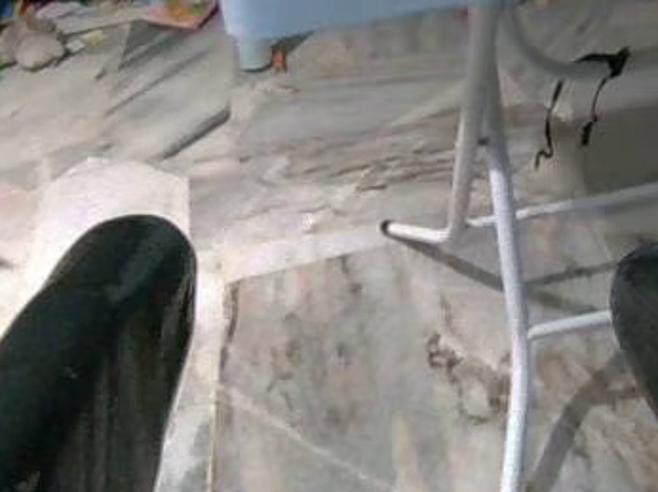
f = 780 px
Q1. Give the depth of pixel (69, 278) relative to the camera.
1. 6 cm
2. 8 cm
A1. 2.

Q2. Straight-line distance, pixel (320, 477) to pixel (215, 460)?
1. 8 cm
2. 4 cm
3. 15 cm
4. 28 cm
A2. 3.

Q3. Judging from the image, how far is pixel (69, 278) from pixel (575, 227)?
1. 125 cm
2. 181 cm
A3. 1.

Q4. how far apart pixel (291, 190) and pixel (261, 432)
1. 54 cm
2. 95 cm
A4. 1.

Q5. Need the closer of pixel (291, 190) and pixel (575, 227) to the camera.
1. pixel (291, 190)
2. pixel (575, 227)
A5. 2.

